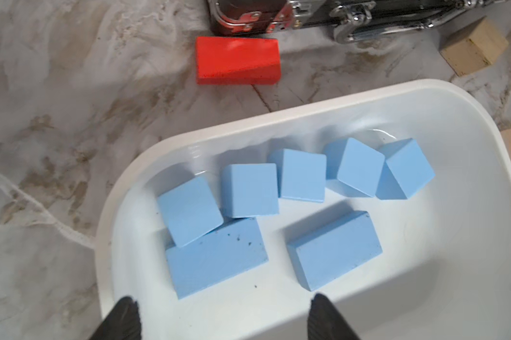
<question>To reach the white tray @ <445, 305> from the image centre, should the gripper move away from or towards the image's left edge?</question>
<answer>away from</answer>
<question>Would the white tray @ <445, 305> appear on the left or right if this photo were shown mirrored?</question>
<answer>left</answer>
